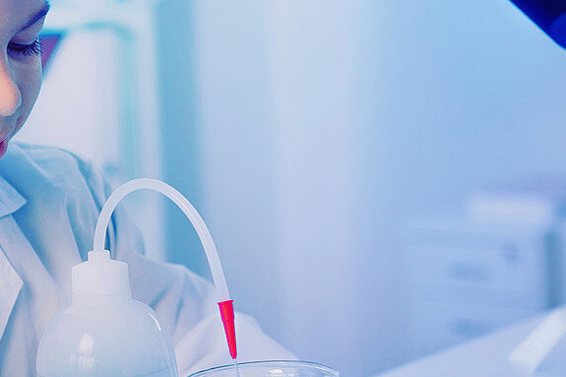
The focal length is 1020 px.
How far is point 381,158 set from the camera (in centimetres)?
263

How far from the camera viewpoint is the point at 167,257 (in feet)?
9.50

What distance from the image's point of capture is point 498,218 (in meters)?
2.41

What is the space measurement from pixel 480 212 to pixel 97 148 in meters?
1.08

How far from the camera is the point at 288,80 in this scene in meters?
2.78

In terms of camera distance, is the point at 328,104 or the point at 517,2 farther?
the point at 328,104

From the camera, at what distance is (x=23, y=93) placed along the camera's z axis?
838 mm

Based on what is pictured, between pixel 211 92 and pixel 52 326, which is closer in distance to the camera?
pixel 52 326

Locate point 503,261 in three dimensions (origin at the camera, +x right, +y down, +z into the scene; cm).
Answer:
(49, 16, 227)

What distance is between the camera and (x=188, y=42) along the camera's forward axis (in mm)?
2878

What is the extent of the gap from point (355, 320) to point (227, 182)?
1.77 ft

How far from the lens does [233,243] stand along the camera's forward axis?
293 cm

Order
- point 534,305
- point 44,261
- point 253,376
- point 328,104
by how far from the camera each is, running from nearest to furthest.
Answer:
point 253,376 → point 44,261 → point 534,305 → point 328,104

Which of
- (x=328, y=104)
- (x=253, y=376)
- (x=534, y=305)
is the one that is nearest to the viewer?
(x=253, y=376)

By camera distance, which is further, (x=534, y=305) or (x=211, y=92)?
(x=211, y=92)

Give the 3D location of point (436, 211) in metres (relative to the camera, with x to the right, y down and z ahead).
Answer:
(0.38, 0.06, 2.54)

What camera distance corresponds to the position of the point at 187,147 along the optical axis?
114 inches

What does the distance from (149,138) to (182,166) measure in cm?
12

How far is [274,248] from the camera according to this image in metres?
2.87

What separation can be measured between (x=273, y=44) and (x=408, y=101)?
0.45 metres

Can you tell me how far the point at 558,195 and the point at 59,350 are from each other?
1.80 metres

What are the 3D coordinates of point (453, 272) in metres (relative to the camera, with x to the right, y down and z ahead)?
(0.39, 0.19, 2.36)

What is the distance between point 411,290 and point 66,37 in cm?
116
